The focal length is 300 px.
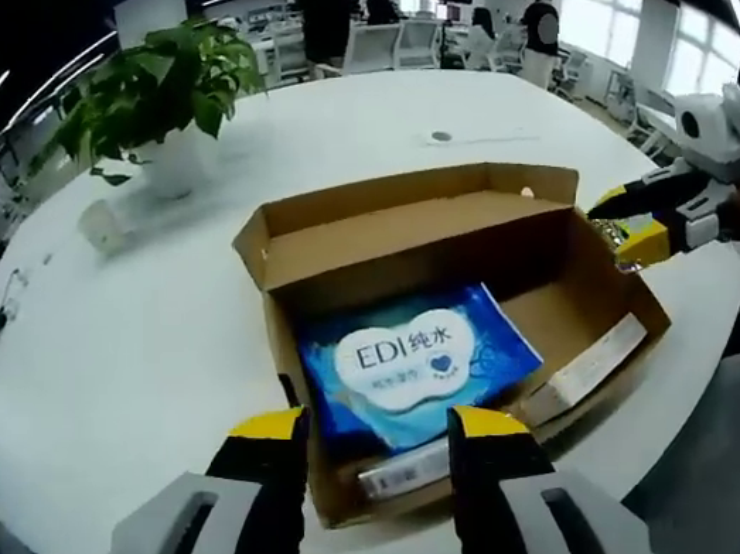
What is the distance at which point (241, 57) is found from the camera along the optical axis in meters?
0.352

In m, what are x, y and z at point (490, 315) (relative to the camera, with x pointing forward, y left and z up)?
(0.231, -0.099, -0.032)

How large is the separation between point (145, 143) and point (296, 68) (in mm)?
2794

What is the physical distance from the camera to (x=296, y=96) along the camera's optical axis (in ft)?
2.391

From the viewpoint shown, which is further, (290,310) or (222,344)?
(222,344)

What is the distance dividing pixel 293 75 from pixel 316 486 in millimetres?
3179

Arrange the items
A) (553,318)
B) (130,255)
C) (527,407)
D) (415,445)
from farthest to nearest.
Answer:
(130,255), (553,318), (527,407), (415,445)

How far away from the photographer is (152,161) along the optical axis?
1.149 ft

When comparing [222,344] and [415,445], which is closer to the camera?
[415,445]

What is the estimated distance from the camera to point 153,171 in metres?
0.375

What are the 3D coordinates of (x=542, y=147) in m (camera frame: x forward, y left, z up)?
(0.498, -0.353, 0.268)

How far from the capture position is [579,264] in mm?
248

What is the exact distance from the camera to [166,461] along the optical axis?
18.6cm

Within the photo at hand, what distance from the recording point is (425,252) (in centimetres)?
21.7

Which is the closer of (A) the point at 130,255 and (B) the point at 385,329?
(B) the point at 385,329

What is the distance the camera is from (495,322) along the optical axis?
0.744ft

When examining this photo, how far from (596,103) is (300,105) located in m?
5.318

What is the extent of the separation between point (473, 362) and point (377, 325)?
0.268ft

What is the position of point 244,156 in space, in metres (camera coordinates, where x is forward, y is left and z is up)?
(0.506, 0.244, 0.232)

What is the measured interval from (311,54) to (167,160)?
2.528m

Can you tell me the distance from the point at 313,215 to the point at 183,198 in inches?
11.46

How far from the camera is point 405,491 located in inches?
6.23

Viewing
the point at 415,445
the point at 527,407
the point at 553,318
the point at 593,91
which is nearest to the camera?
the point at 415,445
